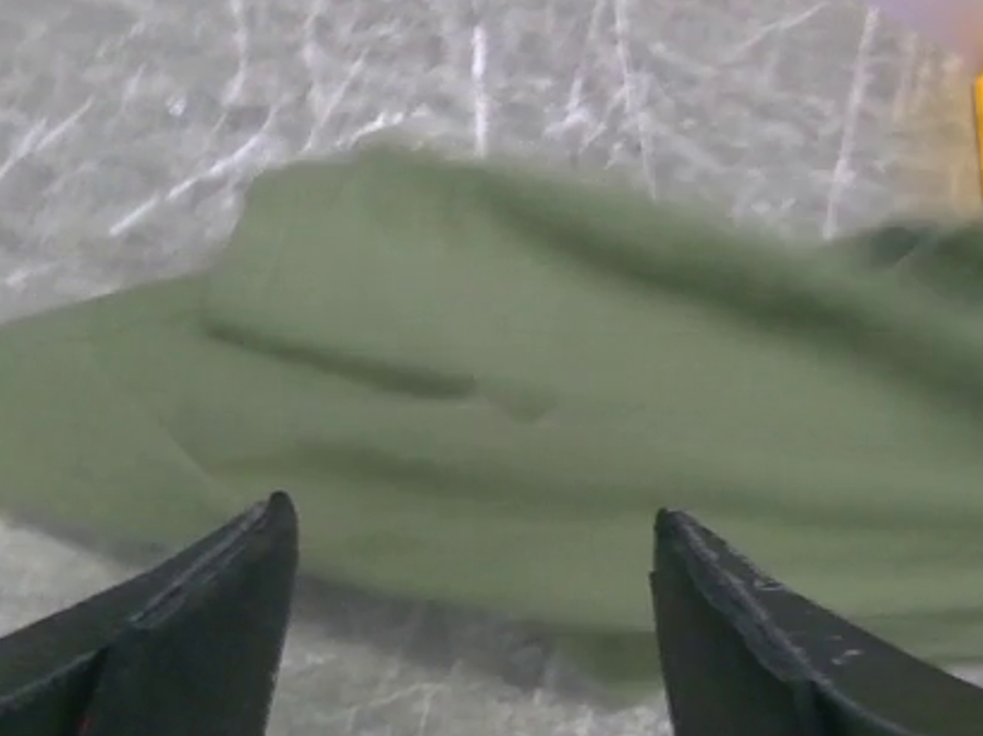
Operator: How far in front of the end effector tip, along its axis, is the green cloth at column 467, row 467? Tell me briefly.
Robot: 13.6 cm in the pointing direction.
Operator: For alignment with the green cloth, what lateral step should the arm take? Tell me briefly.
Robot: About 1.2 cm to the left.
